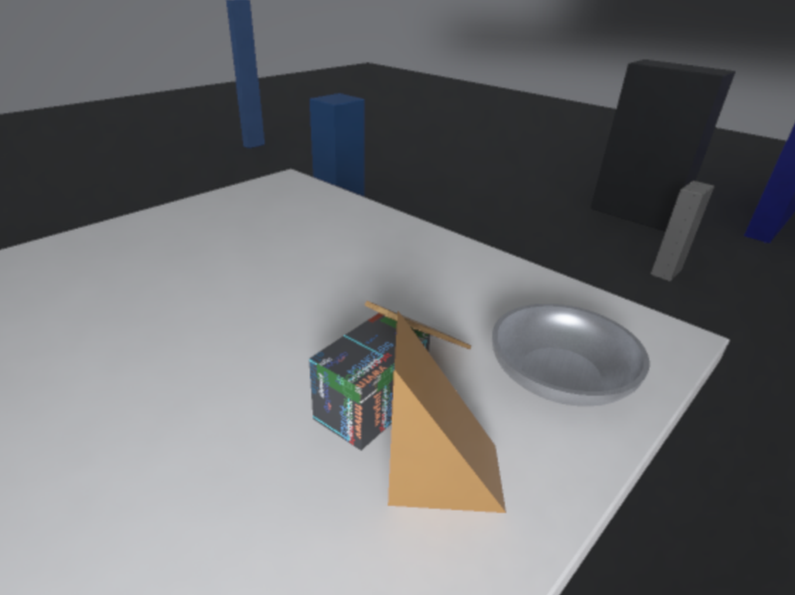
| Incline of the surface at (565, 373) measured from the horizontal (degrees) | 0 deg |
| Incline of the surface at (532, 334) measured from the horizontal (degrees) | 37 deg |
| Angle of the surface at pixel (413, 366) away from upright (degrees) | 34 deg |
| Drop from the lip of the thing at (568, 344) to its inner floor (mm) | 30 mm |
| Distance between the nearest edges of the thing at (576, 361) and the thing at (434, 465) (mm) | 53 mm |
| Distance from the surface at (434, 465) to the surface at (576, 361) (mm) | 214 mm |
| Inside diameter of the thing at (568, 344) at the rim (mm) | 120 mm |
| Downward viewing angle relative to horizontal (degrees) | 32 deg |
